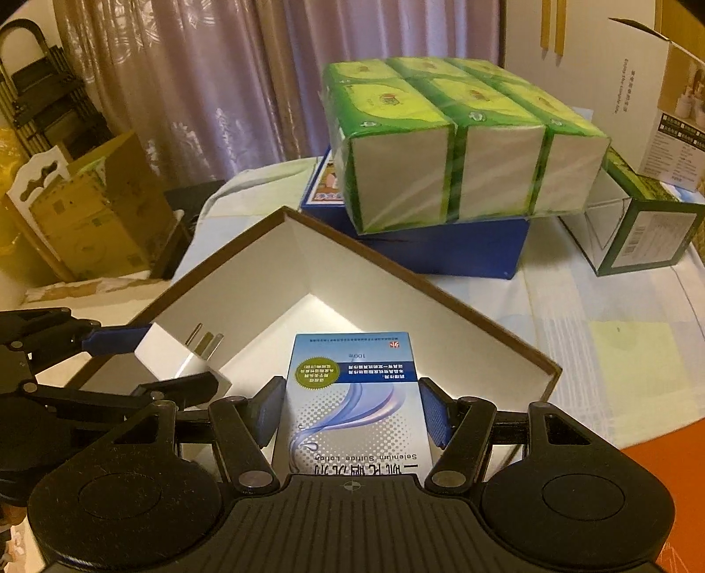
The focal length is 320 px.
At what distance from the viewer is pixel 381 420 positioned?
115 mm

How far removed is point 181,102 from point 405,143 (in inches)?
55.23

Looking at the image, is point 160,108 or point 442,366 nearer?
point 442,366

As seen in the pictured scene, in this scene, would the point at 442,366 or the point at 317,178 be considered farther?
the point at 317,178

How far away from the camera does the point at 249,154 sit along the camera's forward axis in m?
1.33

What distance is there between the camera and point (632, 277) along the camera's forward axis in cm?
32.1

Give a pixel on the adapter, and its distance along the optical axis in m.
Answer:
(185, 361), 0.167 m

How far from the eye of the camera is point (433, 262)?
33.5 cm

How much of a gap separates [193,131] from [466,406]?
1583 mm

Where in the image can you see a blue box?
[445,251]

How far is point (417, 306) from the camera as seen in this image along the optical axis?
22.4 cm

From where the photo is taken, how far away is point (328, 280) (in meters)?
0.30

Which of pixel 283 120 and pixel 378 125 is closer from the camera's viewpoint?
pixel 378 125

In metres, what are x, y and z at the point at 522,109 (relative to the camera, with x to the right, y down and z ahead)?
(0.146, -0.167, 0.219)

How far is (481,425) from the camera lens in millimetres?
78

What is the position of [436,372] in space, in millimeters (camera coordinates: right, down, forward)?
(70, 56, 263)

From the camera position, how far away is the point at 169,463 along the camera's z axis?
56 mm

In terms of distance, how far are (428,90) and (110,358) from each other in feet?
1.16

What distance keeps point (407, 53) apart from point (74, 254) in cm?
137.1
